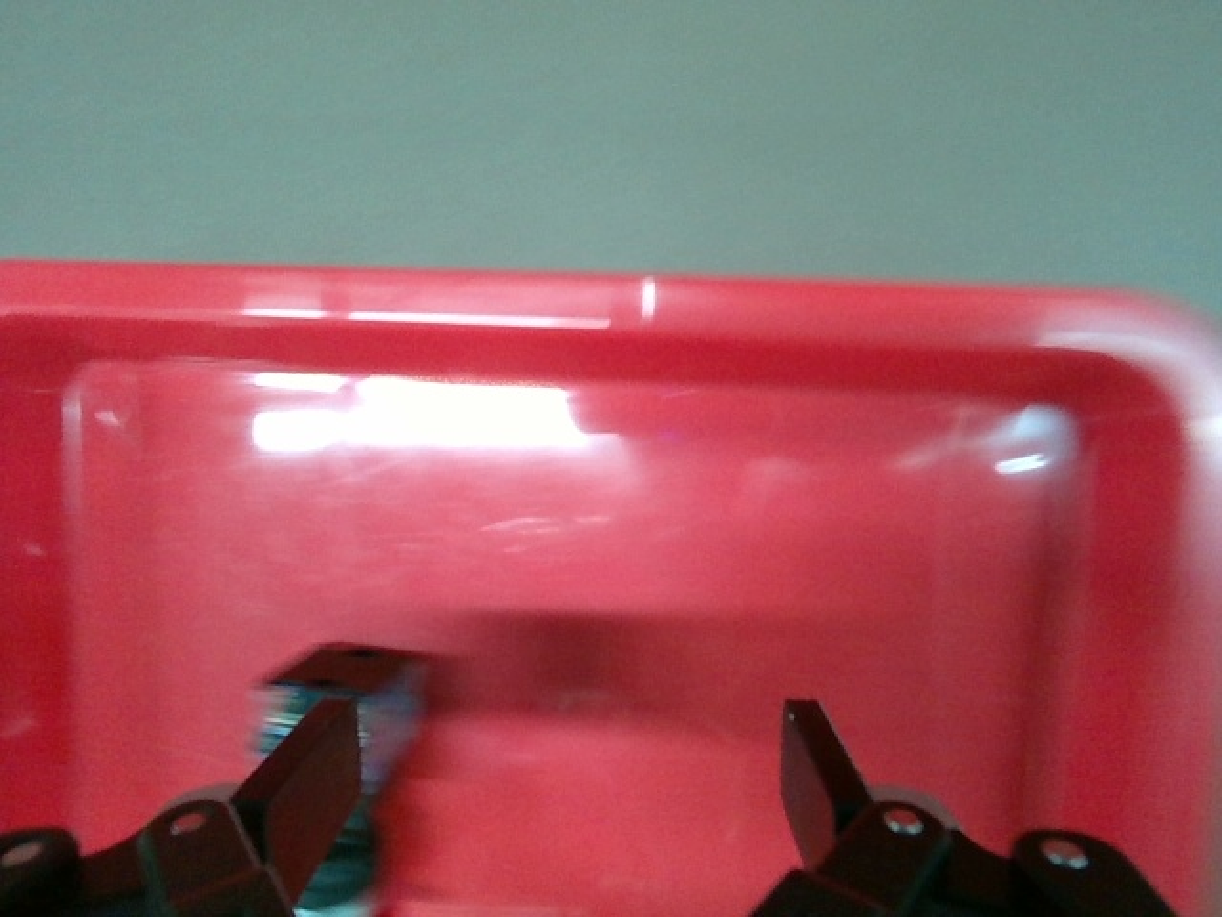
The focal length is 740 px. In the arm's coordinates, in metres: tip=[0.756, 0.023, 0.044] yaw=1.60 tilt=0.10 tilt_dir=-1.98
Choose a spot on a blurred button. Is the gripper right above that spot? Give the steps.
Blurred button: at (392, 719)
Spot straight below the gripper: (595, 680)
Offset right in the picture ≈ -0.052 m
Offset up in the picture ≈ -0.006 m
Picture right, in the arm's axes = (cos(yaw), sin(yaw)) = (cos(1.60), sin(1.60)) = (-0.029, 1.000)
Picture up, in the arm's axes = (-sin(yaw), cos(yaw)) = (-1.000, -0.029)
Move = offset right * picture right + offset up * picture up = -0.052 * (-0.029, 1.000) + (-0.006) * (-1.000, -0.029) = (0.008, -0.052) m
New position = tip + move = (0.756, 0.023) + (0.008, -0.052) = (0.764, -0.029) m
Length of the move = sqrt(0.008^2 + (-0.052)^2) = 0.053 m
Lined up (within 0.02 m)? 0.053 >= 0.02, so no
